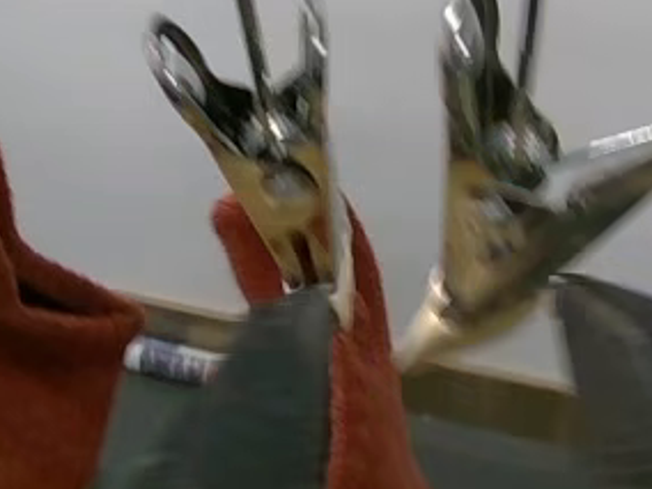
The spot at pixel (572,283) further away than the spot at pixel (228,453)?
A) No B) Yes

B

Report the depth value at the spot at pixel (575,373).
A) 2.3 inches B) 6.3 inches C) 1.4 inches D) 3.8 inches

D

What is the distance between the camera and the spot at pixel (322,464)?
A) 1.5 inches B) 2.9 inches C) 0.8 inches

B

